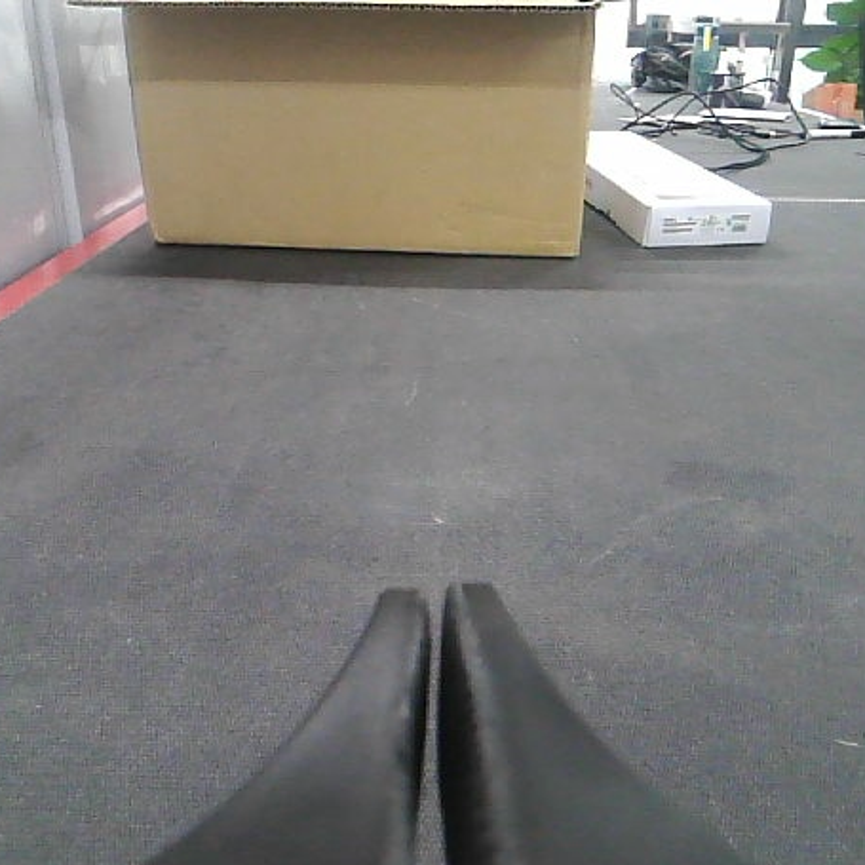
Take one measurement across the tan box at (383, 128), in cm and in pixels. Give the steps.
Actual size ≈ 44.8 cm
Edges: (137, 128), (586, 128)
Apparent size = 586 - 137 = 449 px
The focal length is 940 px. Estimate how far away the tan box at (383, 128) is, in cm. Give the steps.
Distance from the camera = focal length * actual size / apparent size = 940 * 44.8 / 449 = 93.8 cm
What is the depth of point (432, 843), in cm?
29.9
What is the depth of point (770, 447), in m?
0.567
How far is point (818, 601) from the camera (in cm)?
42.2
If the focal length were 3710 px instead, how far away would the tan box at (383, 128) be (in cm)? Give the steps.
Distance from the camera = focal length * actual size / apparent size = 3710 * 44.8 / 449 = 370.2 cm
